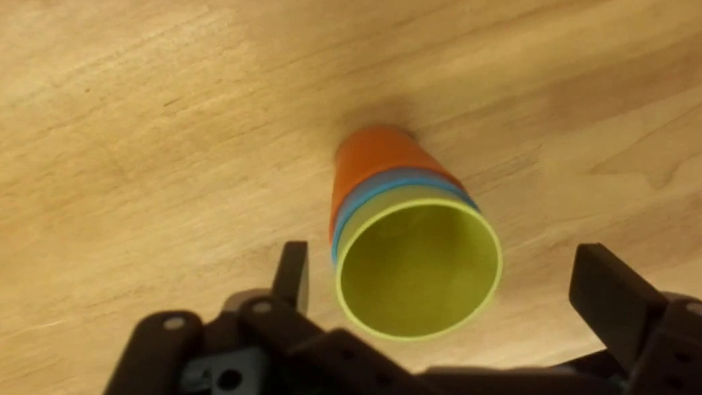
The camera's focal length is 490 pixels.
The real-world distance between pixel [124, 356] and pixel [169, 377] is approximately 1.3 centimetres.
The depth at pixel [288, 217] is 34.6 centimetres.
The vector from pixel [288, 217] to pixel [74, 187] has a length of 14.0 centimetres.
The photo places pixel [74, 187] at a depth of 31.8 centimetres.
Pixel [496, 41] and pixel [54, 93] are 26.5 centimetres apart.
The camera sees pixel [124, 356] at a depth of 9.7 centimetres.
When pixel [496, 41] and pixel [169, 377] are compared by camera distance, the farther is pixel [496, 41].
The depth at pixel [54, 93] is 28.9 centimetres.
